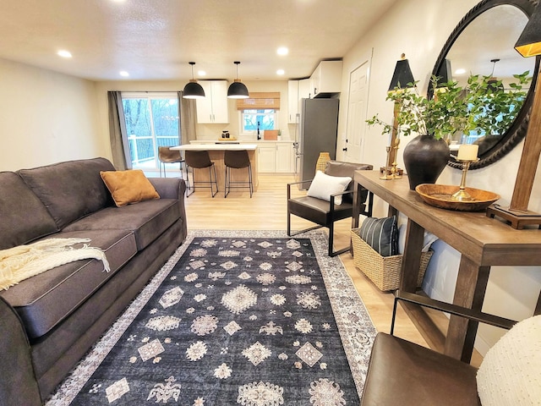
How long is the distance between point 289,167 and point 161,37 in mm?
4227

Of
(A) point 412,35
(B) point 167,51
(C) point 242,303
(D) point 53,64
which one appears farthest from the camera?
(D) point 53,64

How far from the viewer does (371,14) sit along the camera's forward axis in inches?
110

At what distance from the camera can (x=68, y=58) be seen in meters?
4.59

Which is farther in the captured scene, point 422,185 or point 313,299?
point 313,299

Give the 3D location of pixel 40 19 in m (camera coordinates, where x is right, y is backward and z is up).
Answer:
(-2.54, -2.92, 2.03)

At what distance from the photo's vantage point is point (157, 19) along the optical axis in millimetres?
2908

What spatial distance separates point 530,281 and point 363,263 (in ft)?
3.53

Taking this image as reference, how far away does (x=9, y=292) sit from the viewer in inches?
44.6

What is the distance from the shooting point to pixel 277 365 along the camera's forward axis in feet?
4.49

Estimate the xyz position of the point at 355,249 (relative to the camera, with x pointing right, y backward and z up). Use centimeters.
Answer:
(74, -229, -40)

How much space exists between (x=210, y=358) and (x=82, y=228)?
1345 millimetres

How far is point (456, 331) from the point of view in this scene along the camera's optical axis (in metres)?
1.12

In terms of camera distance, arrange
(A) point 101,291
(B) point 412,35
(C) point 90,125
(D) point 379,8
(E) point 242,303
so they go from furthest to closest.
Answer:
(C) point 90,125, (D) point 379,8, (B) point 412,35, (E) point 242,303, (A) point 101,291

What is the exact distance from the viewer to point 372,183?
203cm

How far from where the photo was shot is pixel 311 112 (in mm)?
4848

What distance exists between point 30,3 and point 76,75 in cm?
431

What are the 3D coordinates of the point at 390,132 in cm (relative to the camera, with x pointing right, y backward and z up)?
(93, -204, 55)

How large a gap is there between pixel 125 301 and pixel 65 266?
556 millimetres

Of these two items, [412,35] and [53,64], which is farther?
[53,64]

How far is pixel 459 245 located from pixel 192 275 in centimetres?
191

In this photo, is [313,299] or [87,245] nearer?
[87,245]

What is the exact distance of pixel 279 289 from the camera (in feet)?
6.69
